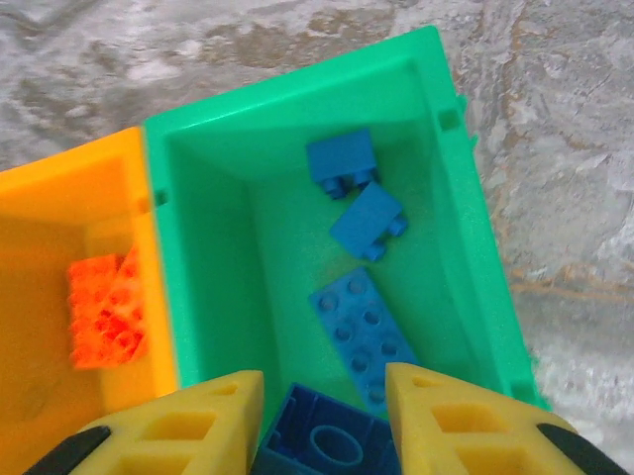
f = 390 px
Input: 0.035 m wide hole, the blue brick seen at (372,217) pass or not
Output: yep
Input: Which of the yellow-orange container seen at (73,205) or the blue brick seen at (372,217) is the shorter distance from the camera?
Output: I'd say the blue brick.
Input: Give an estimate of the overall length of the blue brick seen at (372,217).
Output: About 0.031 m.
